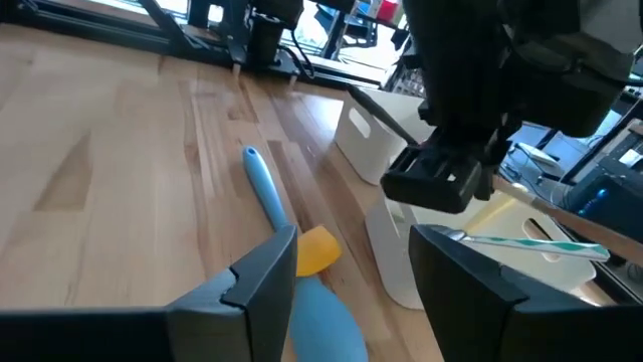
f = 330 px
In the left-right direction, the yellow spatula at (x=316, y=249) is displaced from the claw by two centimetres to the left.
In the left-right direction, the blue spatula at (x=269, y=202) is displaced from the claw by seven centimetres to the left.
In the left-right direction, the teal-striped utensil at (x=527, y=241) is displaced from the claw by nineteen centimetres to the right.
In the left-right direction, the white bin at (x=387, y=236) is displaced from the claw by five centimetres to the right.
